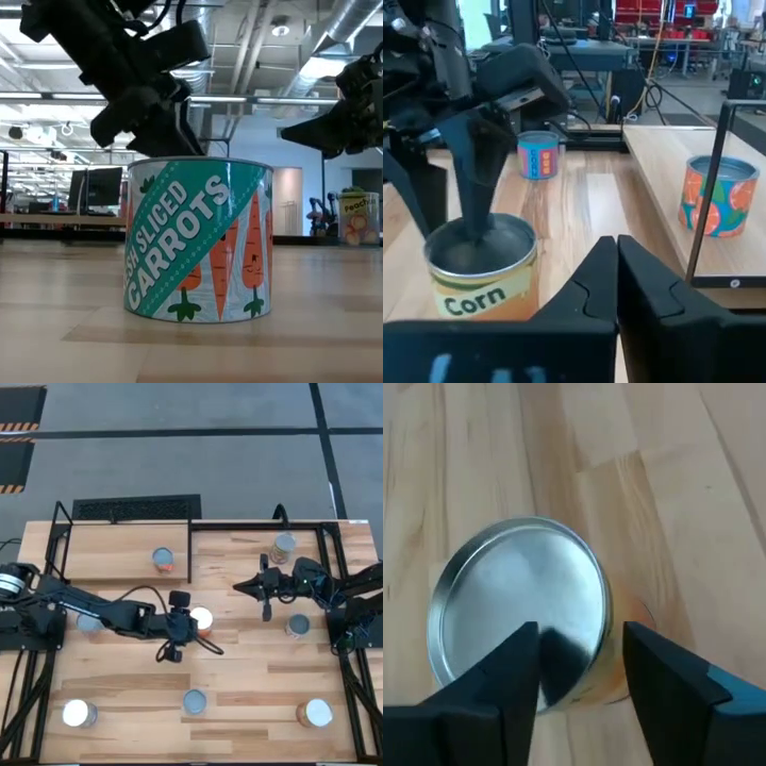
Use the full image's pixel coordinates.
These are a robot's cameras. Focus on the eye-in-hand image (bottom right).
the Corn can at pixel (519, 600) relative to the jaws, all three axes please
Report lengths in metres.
Move 0.019m to the left, 0.013m up and 0.001m back.
